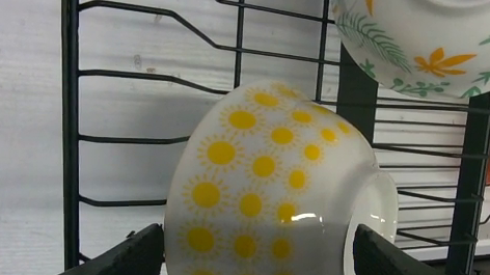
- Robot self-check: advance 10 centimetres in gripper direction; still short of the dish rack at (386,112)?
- Yes
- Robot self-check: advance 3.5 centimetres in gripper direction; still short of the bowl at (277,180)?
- No
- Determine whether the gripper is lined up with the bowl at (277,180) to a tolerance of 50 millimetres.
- Yes
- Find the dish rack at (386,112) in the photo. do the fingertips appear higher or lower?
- Lower
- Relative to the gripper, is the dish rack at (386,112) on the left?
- No
